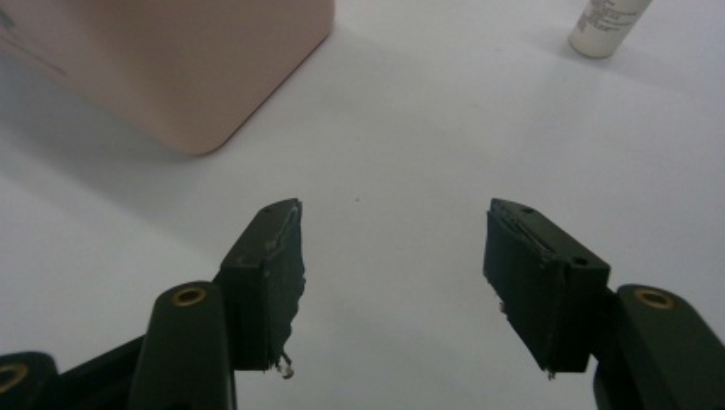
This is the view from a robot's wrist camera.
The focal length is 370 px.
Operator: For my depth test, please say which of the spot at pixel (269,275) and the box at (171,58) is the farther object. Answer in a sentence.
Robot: The box at (171,58) lies farther out.
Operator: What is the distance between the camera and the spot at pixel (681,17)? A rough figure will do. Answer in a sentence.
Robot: The camera is 26cm from the spot at pixel (681,17).
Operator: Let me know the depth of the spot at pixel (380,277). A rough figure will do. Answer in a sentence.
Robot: The spot at pixel (380,277) sits about 18cm away.
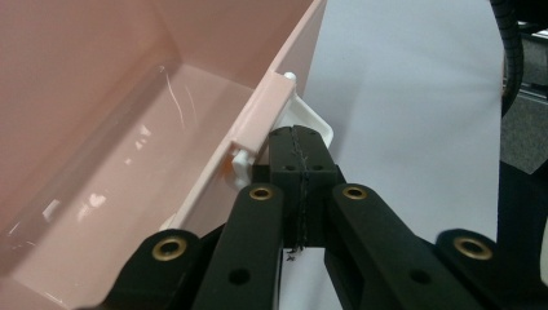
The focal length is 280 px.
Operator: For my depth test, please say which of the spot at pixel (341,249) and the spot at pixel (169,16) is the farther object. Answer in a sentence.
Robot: The spot at pixel (169,16) lies farther out.
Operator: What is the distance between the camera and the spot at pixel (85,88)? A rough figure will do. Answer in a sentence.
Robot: The camera is 21cm from the spot at pixel (85,88).
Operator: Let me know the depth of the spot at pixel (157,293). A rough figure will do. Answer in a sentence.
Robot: The spot at pixel (157,293) sits about 5cm away.
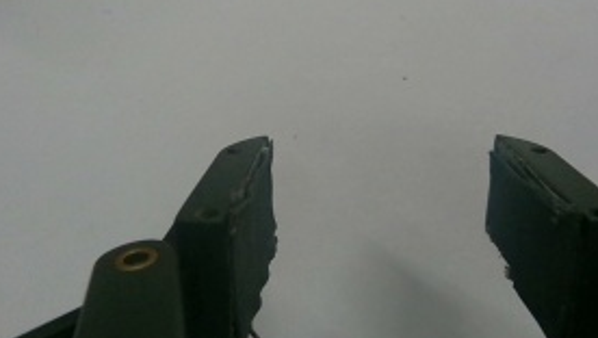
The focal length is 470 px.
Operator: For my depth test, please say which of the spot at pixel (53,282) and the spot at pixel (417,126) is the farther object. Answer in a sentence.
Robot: The spot at pixel (417,126) lies farther out.
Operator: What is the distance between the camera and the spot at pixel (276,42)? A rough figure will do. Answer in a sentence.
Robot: The camera is 20cm from the spot at pixel (276,42).
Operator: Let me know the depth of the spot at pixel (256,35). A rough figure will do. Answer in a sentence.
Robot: The spot at pixel (256,35) sits about 20cm away.
